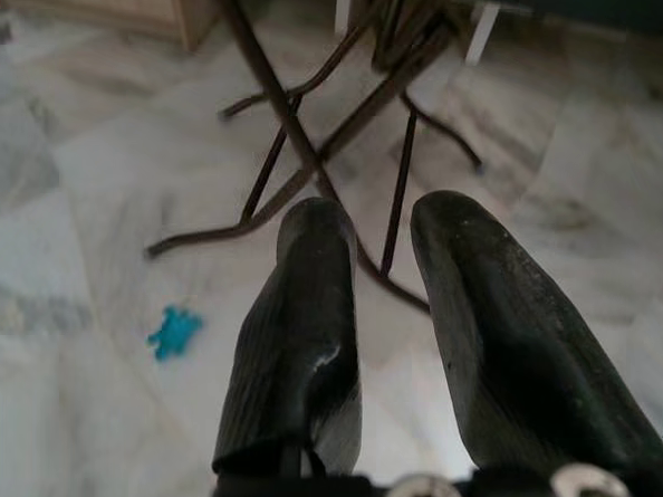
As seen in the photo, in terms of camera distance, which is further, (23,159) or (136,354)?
(23,159)

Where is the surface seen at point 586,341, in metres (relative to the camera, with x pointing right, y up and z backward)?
(0.036, -0.013, -0.062)

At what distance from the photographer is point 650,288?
0.894 metres

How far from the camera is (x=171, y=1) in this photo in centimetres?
107.3

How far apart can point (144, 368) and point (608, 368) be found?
775 mm

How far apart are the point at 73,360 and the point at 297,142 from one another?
1.706ft

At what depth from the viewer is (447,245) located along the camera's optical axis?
2.89 inches

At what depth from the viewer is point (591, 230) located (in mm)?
975

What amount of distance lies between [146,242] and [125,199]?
0.126m

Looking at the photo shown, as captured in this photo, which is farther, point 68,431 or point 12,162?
point 12,162

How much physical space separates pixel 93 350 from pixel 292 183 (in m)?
0.430

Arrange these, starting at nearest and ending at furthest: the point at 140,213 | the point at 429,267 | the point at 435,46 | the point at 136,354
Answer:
the point at 429,267 < the point at 435,46 < the point at 136,354 < the point at 140,213

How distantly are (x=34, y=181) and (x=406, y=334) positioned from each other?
82.1 cm

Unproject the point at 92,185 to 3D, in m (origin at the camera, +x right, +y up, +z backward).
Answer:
(-0.502, 0.131, -0.945)

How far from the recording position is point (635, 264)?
92.9 centimetres

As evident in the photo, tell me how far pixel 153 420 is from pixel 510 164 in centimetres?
94.8

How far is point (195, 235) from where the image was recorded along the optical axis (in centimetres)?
87.8

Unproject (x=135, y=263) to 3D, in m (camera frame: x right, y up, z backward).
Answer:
(-0.366, -0.027, -0.848)

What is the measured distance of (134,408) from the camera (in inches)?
27.55

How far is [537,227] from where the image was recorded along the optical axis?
38.09 inches

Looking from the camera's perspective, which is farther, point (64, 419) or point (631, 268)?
point (631, 268)

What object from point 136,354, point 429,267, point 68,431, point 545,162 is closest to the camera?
point 429,267

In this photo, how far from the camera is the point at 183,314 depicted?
31.19 inches
